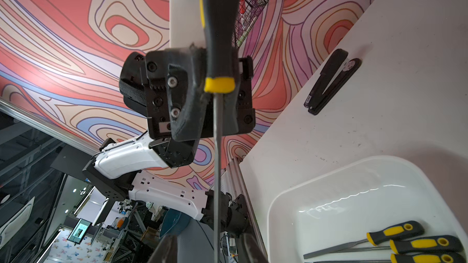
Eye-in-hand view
lateral offset of the black-and-yellow handle @ (410, 229) from the gripper fingers? Answer in mm. Return JSON. Positive means right. Answer: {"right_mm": 263}
What is the remaining forward travel for the fingers to reach the black-and-yellow handle @ (410, 229)? Answer in mm. Return JSON. Answer: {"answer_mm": 100}
